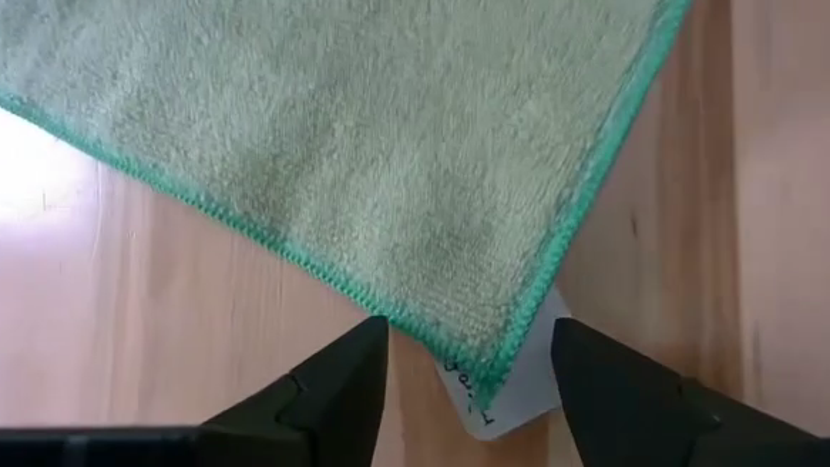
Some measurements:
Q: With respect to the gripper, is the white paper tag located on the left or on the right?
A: right
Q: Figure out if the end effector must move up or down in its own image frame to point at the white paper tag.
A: down
